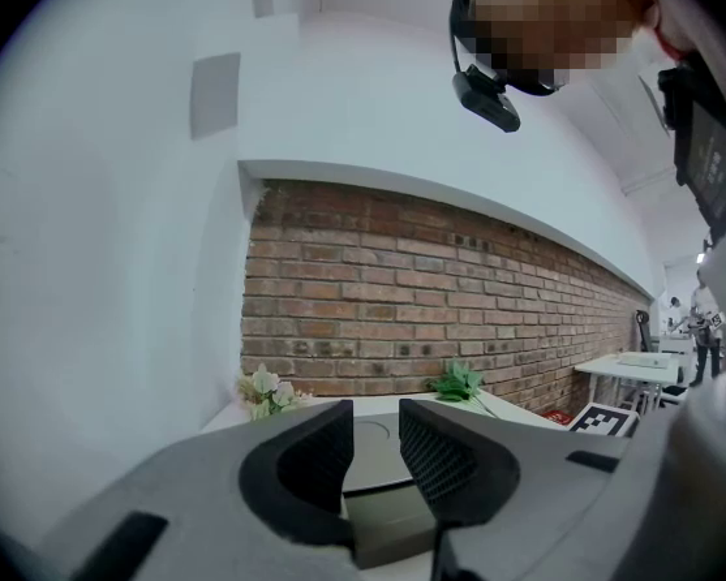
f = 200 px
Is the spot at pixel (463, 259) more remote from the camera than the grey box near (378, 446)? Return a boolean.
True

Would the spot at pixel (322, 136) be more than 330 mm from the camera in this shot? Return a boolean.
True

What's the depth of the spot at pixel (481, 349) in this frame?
About 646 mm.

